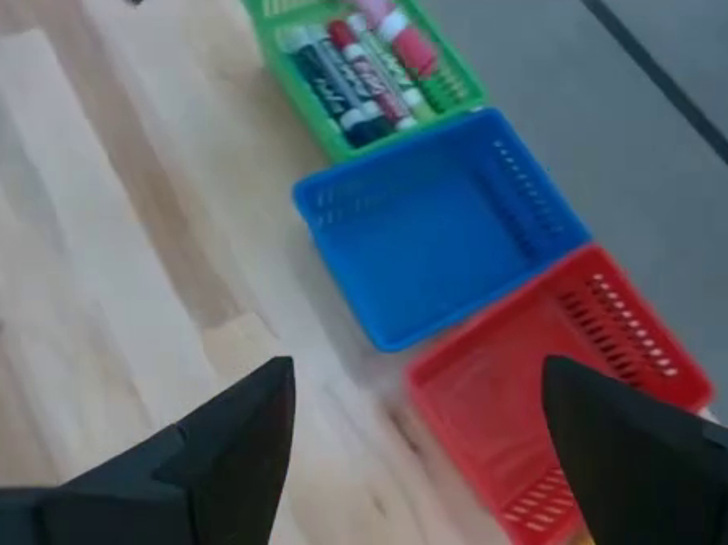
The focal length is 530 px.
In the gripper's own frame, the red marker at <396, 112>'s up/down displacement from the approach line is 3.9 cm up.
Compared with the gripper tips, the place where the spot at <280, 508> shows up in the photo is lower.
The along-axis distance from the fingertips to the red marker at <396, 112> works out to 30.4 cm.
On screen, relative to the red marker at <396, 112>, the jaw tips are lower.
